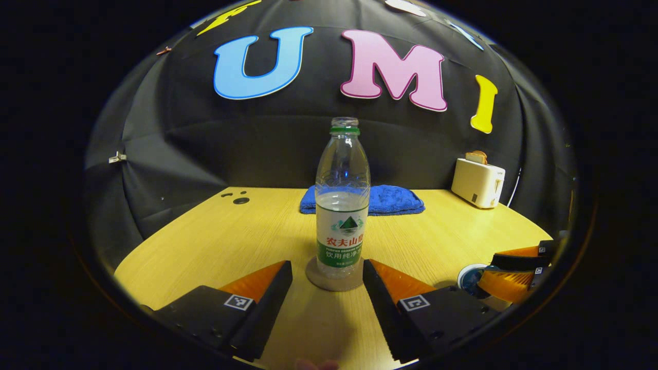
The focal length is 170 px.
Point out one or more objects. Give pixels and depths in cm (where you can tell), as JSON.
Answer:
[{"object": "round grey coaster", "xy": [316, 280], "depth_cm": 19.5}, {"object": "clear uncapped water bottle", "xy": [343, 205]}, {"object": "white toaster", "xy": [478, 182]}, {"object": "wooden table", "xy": [231, 231], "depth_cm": 29.6}, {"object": "teacup", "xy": [469, 277]}, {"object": "folded blue towel", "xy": [390, 199], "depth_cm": 43.0}]

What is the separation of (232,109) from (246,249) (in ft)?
1.516

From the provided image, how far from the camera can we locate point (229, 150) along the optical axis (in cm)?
47.9

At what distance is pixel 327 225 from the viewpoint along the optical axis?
17.0cm

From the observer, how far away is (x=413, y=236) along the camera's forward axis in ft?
0.947

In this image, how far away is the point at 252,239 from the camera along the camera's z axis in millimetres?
279

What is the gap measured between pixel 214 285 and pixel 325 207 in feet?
0.705

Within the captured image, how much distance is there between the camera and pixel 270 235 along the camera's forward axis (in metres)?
0.298

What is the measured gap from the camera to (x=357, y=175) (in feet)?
0.506

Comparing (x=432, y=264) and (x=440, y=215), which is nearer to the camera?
(x=432, y=264)

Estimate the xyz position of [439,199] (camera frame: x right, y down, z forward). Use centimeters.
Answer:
(38.7, 4.4, 47.3)

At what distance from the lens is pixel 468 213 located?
362mm

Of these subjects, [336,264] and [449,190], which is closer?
[336,264]

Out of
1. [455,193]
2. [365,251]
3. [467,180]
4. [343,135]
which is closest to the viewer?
[343,135]

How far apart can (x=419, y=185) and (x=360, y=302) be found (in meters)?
0.533

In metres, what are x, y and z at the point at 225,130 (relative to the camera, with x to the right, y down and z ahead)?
(-0.338, -0.217, 0.439)

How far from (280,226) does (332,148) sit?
0.246 m

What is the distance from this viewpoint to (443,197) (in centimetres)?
48.8
